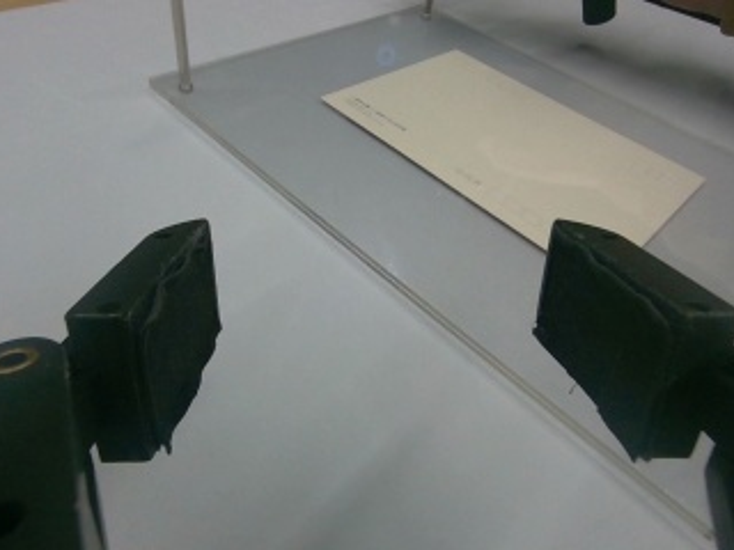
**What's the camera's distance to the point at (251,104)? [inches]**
10.8 in

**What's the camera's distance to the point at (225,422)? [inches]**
5.9 in

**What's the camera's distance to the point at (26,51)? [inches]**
11.2 in

